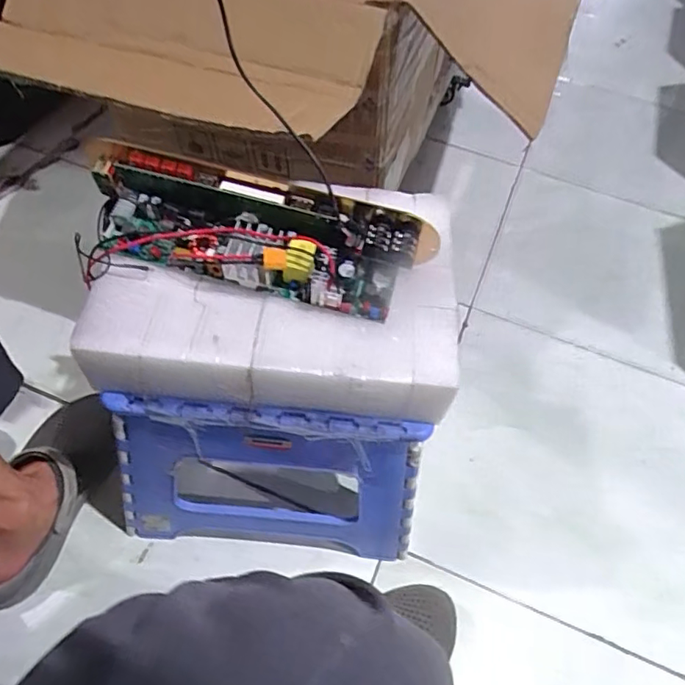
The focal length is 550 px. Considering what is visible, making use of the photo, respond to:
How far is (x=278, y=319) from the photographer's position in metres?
0.431

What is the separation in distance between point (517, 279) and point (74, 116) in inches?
31.78

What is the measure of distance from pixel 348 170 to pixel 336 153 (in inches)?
0.94

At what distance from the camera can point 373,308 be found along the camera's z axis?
442 mm

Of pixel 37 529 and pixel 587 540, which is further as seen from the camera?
pixel 587 540

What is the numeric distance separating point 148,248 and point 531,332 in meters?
0.602

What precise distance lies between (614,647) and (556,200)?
740 mm

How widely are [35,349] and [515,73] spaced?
0.859m

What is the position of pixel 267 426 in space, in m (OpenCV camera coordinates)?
(-0.061, 0.069, 0.454)

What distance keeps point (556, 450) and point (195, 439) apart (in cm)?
49.5

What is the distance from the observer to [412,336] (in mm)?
434

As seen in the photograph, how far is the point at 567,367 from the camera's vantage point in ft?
2.663

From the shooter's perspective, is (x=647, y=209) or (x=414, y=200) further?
(x=647, y=209)

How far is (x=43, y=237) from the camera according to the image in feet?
2.839

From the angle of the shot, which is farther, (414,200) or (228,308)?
(414,200)

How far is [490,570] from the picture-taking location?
2.138ft

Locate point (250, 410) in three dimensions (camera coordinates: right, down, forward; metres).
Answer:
(-0.074, 0.055, 0.448)

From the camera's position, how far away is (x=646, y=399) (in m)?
0.798

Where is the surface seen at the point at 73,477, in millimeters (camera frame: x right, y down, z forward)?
(-292, 147, 600)

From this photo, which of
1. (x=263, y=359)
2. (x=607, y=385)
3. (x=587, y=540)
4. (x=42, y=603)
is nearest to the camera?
(x=263, y=359)

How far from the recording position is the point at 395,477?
19.88 inches

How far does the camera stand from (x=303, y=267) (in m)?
0.426

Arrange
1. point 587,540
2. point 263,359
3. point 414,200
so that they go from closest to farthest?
point 263,359 → point 414,200 → point 587,540
